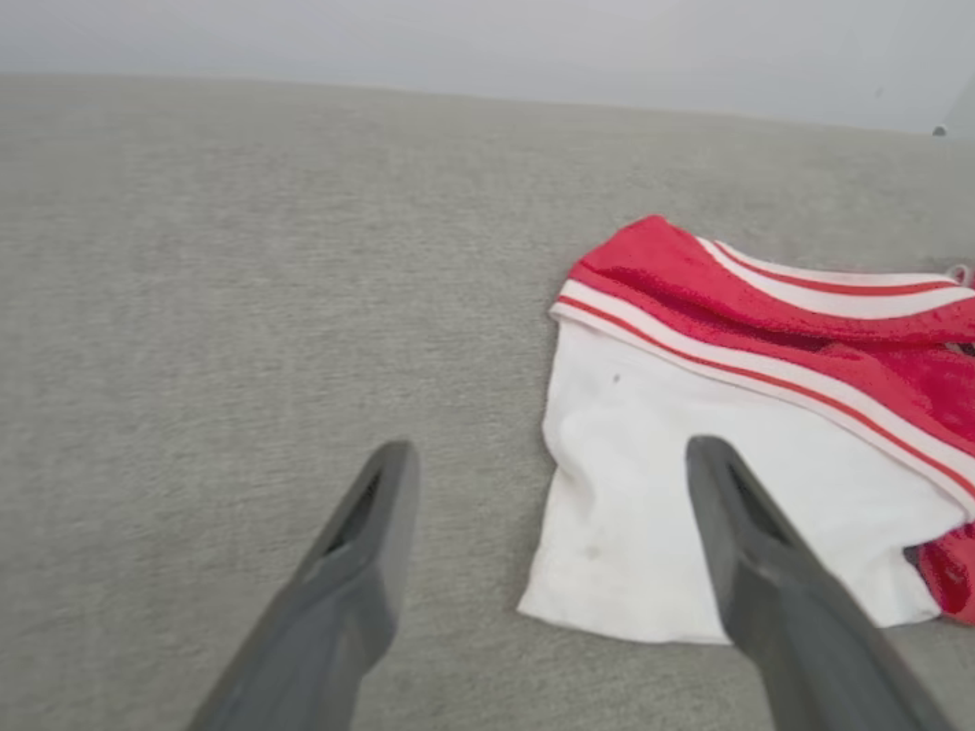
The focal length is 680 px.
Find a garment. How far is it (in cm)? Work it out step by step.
Location: (848, 418)
Edge pixels: (912, 275), (922, 621)
Span in the image = √((922 - 912)² + (621 - 275)²) = 346 px
Physical span ≈ 12.8 cm
Distance from the camera = focal length · physical span / span in the image = 680 · 12.8 / 346 = 25.2 cm
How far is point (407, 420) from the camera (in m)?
0.21
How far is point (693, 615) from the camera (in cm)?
18.9
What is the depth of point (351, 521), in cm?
8.6
